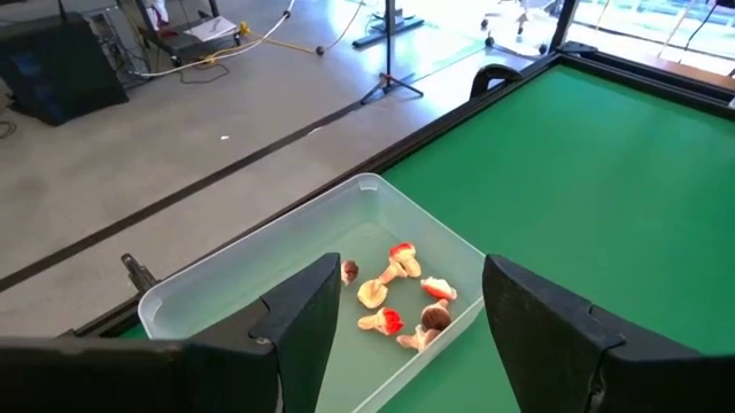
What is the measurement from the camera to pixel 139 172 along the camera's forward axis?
1.84 m

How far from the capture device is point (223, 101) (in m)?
2.30

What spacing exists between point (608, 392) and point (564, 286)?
0.37 meters

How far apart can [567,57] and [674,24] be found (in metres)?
2.60

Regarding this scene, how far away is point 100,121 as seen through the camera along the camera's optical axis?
7.183ft

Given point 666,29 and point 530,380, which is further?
point 666,29

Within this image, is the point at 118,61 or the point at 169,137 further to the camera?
the point at 118,61

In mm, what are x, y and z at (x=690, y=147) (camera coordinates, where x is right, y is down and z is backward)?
(473, -92, -544)

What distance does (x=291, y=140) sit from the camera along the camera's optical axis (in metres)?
2.00

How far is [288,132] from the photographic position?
6.720 ft

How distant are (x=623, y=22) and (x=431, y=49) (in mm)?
1299

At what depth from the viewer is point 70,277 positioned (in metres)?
1.40

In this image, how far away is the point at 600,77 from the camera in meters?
0.69

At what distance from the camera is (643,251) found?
410 millimetres

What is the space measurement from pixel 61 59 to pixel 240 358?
9.253ft

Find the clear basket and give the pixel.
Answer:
(230,286)

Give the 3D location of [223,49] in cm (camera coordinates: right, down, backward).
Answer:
(-111.7, -121.2, -280.3)

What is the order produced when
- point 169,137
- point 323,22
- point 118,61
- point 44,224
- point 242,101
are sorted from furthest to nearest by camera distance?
1. point 323,22
2. point 118,61
3. point 242,101
4. point 169,137
5. point 44,224
